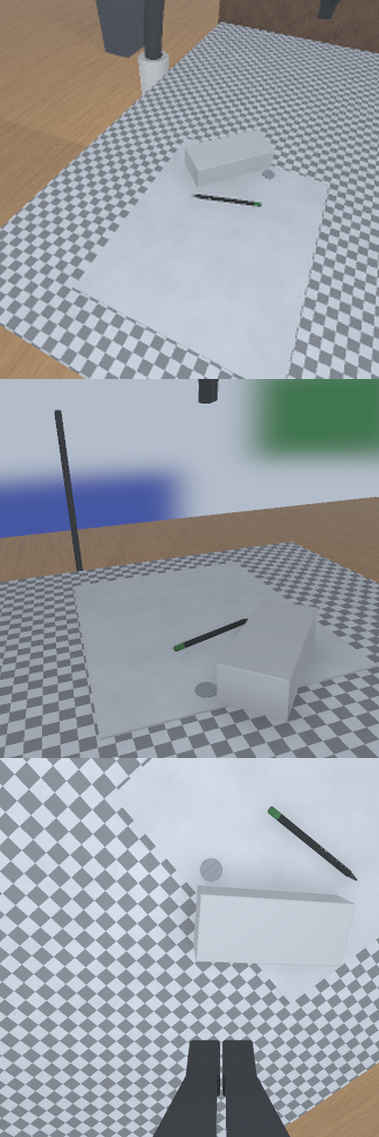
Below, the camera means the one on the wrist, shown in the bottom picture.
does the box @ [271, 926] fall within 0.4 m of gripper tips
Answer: yep
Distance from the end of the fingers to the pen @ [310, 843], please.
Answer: 11.9 in
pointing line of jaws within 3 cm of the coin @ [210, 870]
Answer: yep
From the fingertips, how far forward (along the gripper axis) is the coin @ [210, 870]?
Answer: 10.8 in
